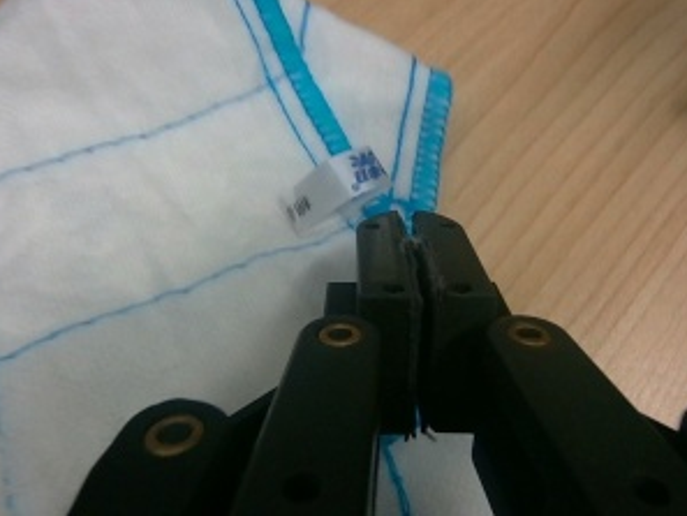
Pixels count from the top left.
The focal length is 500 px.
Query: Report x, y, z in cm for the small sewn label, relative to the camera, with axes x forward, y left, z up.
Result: (12.3, 0.7, 1.1)
